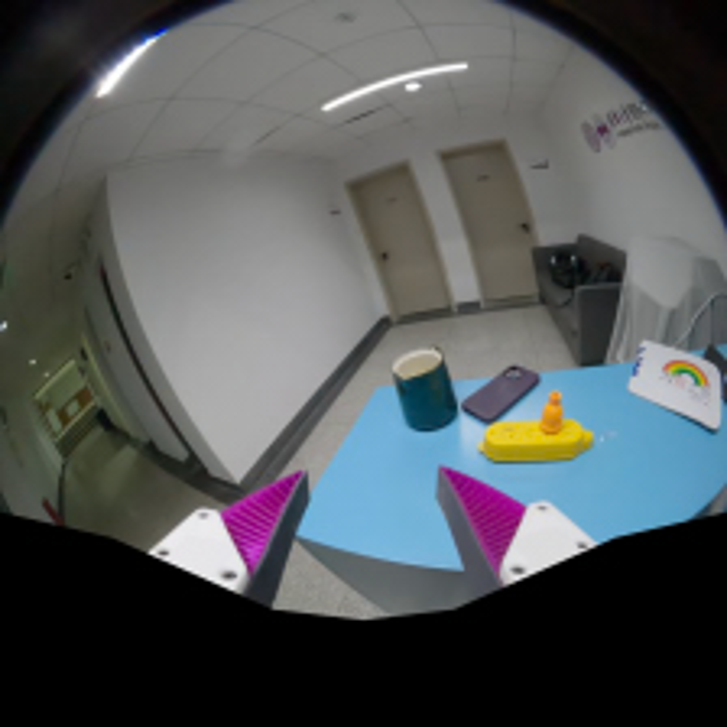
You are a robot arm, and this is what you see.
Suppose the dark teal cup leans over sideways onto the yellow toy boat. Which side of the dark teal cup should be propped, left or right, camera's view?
right
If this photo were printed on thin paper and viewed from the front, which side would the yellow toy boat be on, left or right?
right
